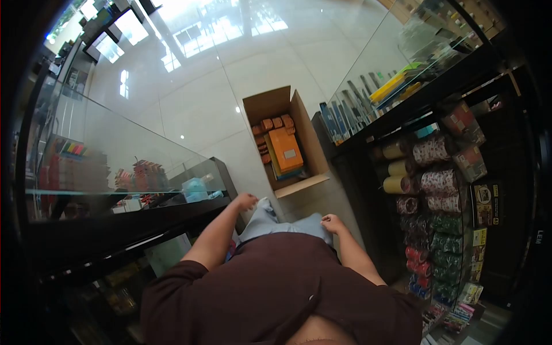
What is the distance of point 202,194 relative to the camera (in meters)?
0.773

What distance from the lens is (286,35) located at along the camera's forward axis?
4.962 ft

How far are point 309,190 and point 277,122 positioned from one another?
580mm

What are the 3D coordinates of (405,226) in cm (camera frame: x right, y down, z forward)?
(72.1, 30.1, 79.8)

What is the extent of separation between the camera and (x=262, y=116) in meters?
1.189

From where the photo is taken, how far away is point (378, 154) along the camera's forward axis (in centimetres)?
90.5

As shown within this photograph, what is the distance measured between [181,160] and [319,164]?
3.550 feet

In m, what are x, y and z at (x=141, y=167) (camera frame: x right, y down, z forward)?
(-0.516, -0.025, 0.501)

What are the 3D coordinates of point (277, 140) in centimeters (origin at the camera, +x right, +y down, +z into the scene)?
(-2.8, -25.9, 133.1)

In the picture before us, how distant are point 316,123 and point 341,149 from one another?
28.4 centimetres

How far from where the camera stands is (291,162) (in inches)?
52.00

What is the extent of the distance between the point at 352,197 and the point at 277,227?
2.994ft

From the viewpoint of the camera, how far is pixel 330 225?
671 mm

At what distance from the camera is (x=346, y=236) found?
0.553 meters

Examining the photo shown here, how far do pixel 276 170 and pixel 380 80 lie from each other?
1.028 metres

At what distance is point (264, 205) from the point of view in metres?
1.290

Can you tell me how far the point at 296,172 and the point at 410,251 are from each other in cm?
102.5

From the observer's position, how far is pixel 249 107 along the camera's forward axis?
41.57 inches
